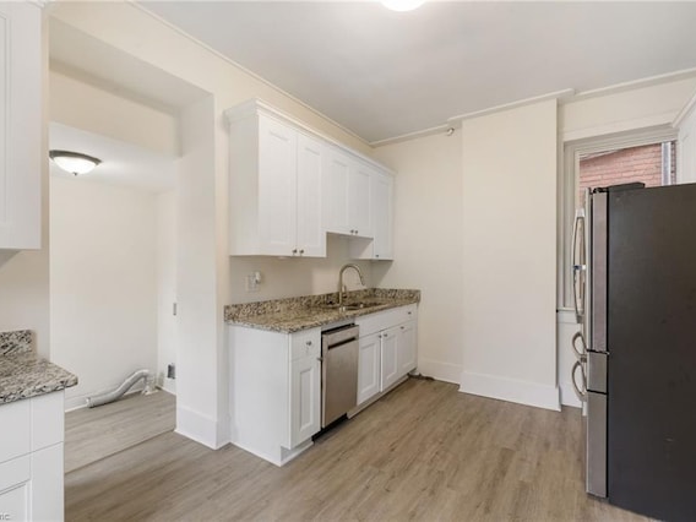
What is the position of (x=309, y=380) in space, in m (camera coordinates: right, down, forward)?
(-0.27, 0.83, 2.30)

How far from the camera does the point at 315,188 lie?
2.80 m

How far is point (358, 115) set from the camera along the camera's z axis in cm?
337

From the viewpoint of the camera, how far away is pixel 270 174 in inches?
94.4

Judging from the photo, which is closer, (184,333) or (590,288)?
(590,288)

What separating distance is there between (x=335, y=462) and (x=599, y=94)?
3.71 meters

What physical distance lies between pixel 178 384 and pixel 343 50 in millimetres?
2819

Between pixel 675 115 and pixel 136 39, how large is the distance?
3.97 m

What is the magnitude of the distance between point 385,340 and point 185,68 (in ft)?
8.81

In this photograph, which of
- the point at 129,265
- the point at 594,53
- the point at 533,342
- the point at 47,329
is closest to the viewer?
the point at 47,329

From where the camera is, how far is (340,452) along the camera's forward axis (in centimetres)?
229

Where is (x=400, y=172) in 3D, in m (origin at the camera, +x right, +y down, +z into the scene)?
(0.65, -1.09, 4.02)

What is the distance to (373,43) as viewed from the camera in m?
2.23

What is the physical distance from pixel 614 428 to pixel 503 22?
2.45 metres

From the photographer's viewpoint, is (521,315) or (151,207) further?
(151,207)

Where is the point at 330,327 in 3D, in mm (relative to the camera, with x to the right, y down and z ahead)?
(-133, 514, 2534)

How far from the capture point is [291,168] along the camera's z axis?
2560 millimetres

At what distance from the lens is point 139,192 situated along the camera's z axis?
381cm

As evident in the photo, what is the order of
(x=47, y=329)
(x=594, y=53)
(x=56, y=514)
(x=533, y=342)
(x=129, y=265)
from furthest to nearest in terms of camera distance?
(x=129, y=265) → (x=533, y=342) → (x=594, y=53) → (x=47, y=329) → (x=56, y=514)

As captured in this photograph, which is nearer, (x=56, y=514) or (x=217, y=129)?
(x=56, y=514)

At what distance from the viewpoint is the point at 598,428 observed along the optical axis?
68.9 inches

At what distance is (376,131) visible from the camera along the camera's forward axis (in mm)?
3785

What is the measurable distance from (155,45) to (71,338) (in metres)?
2.92
